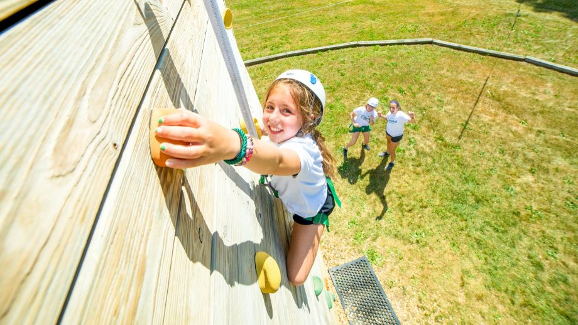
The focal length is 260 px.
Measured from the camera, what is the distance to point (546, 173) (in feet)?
19.5

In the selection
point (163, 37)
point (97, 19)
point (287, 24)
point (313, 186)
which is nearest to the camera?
point (97, 19)

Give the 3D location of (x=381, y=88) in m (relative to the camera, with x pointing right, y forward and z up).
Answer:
(3.14, 8.80, 2.54)

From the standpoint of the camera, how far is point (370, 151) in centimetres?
683

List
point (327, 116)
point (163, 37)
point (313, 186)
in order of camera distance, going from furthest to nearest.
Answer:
point (327, 116) → point (313, 186) → point (163, 37)

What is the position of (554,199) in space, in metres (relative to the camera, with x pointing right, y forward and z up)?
(5.63, 5.48, -0.79)

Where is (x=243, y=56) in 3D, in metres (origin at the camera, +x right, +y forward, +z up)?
(-2.04, 11.57, 4.75)

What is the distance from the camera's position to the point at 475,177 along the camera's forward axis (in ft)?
19.6

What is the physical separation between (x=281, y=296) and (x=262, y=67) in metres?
9.88

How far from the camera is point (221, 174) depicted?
5.52 ft

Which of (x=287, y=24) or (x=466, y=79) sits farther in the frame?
(x=287, y=24)

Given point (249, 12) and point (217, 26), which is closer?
point (217, 26)

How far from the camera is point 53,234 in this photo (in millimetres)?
491

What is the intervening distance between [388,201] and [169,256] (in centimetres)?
549

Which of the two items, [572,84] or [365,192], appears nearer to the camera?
[365,192]

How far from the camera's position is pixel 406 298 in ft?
14.0

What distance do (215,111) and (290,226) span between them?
1992 millimetres

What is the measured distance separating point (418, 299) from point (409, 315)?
32 centimetres

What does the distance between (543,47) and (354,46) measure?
23.5 feet

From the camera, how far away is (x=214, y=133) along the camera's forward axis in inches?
37.3

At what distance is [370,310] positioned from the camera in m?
4.12

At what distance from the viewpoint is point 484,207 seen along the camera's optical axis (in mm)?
5410

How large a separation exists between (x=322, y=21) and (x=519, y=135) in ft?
35.4
